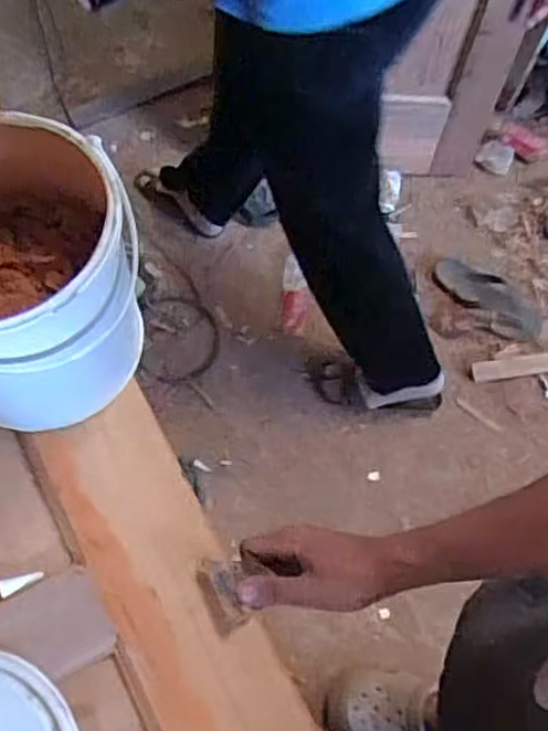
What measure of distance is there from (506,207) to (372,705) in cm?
122.0

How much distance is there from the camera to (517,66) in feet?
5.921

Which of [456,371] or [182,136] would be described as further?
[182,136]

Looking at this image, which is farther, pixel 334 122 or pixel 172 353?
pixel 172 353

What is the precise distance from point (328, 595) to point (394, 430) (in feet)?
3.335

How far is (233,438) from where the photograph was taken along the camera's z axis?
154.1 centimetres

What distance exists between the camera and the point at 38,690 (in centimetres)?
52.3

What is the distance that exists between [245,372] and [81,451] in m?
1.002

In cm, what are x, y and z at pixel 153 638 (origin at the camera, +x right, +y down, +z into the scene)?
(-9.2, 20.8, 55.7)

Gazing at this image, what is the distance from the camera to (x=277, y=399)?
1583 mm

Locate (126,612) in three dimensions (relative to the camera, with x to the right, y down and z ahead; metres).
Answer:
(-0.114, 0.190, 0.563)

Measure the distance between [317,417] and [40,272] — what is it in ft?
3.428

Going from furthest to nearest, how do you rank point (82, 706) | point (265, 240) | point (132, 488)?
point (265, 240) → point (132, 488) → point (82, 706)

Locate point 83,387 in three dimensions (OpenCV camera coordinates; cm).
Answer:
(-16.2, 1.8, 61.9)

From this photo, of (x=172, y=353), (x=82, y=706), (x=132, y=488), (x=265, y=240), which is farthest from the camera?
(x=265, y=240)

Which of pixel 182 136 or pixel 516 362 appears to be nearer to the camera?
pixel 516 362

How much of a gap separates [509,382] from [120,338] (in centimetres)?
120.3

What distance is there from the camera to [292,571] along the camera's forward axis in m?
0.587

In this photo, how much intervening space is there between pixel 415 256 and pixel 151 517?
132.0 centimetres

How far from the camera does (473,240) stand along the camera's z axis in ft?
5.997

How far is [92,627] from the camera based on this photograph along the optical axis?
1.826 ft

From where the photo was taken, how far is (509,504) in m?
0.531

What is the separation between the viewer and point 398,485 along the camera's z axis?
1.531 meters
